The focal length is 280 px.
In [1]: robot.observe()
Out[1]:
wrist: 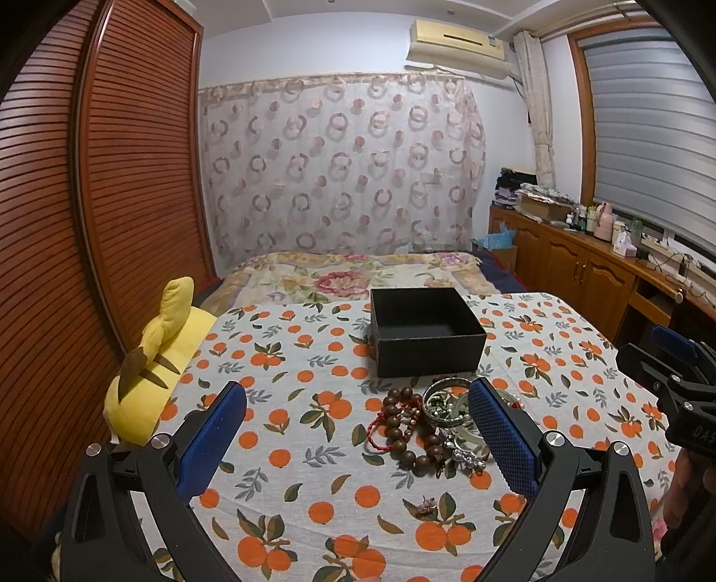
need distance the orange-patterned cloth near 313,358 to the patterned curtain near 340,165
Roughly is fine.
around 195 cm

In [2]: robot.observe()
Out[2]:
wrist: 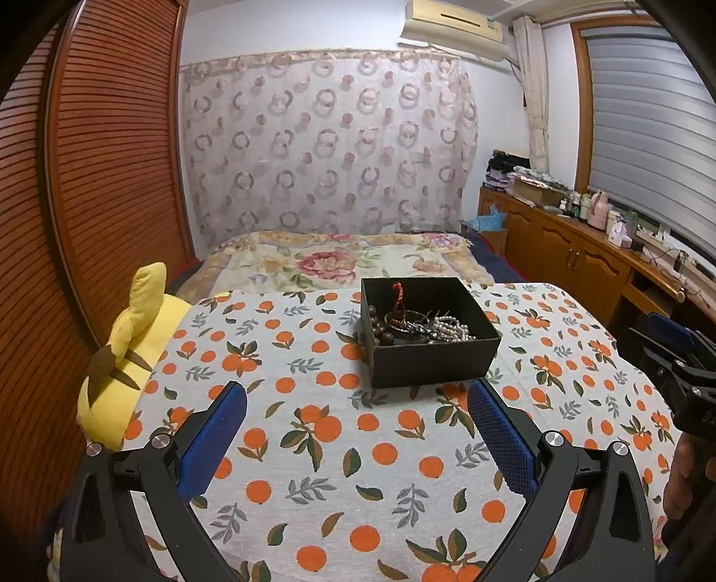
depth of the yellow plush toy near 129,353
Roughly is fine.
around 39 cm

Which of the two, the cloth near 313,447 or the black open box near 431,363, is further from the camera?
the black open box

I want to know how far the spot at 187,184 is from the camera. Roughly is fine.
around 172 cm

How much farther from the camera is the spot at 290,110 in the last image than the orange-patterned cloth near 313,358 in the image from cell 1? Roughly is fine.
125 cm

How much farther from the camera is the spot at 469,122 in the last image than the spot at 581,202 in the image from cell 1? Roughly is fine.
30 cm

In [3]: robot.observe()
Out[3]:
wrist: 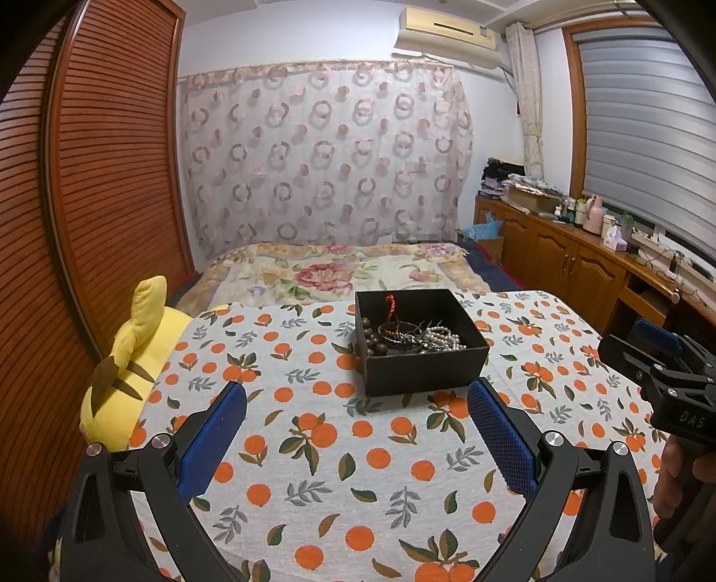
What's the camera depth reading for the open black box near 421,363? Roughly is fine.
around 25 cm

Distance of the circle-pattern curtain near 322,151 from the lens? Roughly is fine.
around 182 cm

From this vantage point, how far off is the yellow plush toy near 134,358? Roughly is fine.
around 41 cm

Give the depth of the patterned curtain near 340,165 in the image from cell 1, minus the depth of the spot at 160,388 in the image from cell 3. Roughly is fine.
167 cm

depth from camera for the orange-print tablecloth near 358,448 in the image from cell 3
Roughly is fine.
around 22 cm

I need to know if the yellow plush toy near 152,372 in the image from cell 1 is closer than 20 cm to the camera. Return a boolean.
false

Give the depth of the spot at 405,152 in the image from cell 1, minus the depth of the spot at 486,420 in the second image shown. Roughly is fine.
181 cm

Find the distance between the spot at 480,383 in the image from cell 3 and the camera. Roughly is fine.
around 10 cm

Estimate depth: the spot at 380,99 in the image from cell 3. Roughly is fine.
around 165 cm

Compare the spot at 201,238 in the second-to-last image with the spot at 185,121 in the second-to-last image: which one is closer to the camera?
the spot at 185,121 in the second-to-last image

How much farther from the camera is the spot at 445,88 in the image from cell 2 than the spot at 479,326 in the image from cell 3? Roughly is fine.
119 cm

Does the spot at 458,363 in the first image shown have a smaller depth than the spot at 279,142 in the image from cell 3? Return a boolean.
true

